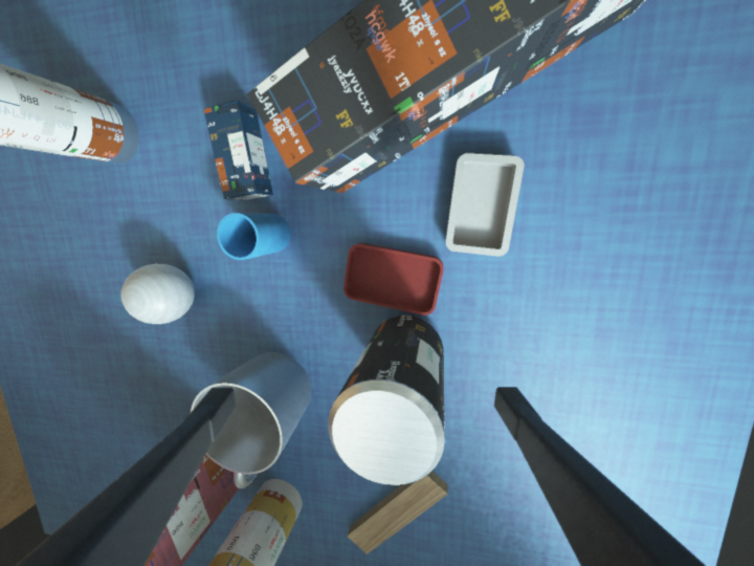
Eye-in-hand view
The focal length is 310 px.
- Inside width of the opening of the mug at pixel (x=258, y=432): 8.1 centimetres
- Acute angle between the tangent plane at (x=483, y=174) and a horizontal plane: 0 deg
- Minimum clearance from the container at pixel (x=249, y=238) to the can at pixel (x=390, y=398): 11.3 centimetres
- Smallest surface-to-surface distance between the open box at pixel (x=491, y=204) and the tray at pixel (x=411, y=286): 1.2 centimetres
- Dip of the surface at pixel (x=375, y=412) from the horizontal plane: 0 deg
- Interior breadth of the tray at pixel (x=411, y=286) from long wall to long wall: 4.4 centimetres
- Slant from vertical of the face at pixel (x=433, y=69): 90 deg
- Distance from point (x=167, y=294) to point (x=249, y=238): 8.7 centimetres
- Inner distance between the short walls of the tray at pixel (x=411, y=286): 7.6 centimetres
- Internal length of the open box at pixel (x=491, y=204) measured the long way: 6.1 centimetres
